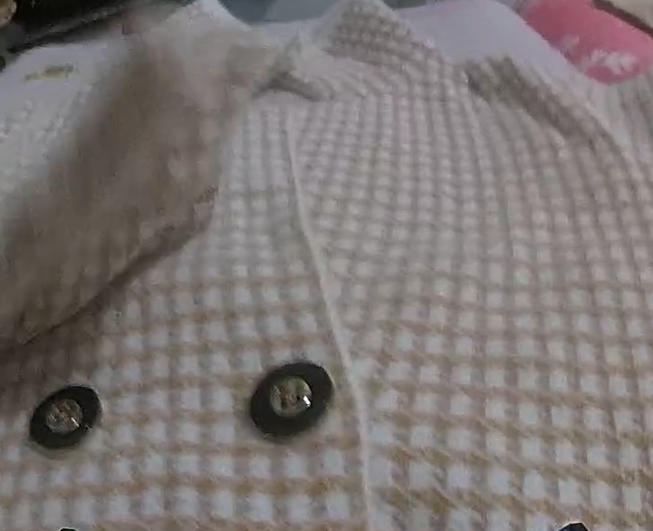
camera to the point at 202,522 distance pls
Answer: approximately 13.4 centimetres
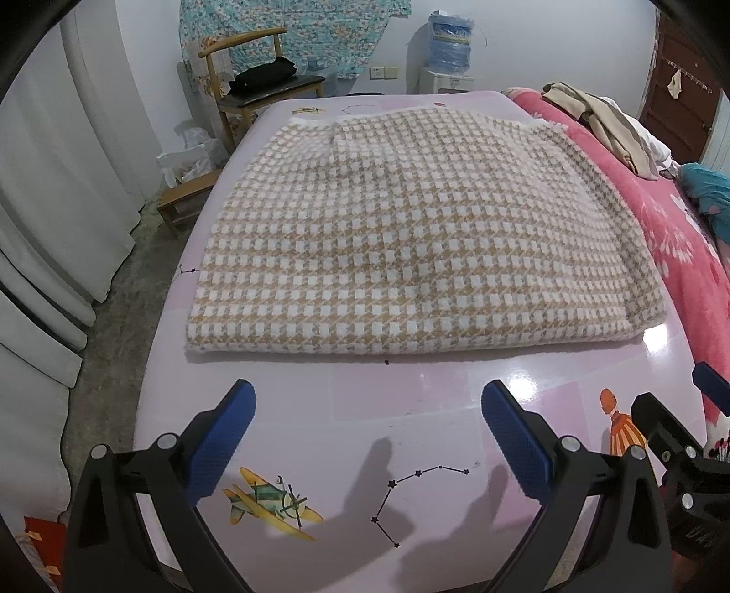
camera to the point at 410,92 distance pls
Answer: approximately 133.3 centimetres
